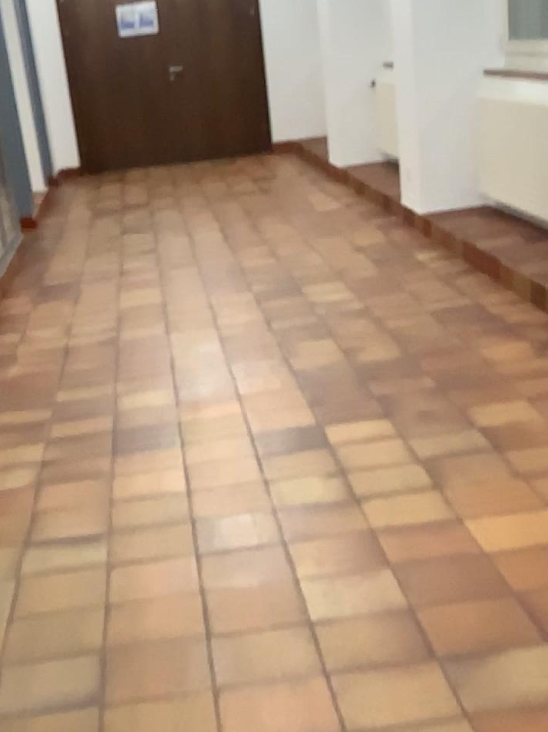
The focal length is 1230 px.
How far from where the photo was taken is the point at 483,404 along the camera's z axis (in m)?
4.35

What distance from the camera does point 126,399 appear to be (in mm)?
4801

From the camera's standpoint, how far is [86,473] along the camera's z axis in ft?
13.4

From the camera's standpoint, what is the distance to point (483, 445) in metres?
3.96

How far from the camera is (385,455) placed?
3956 mm

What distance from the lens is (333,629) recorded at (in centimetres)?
287

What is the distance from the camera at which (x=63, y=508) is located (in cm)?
382

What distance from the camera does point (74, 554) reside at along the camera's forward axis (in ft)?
11.4
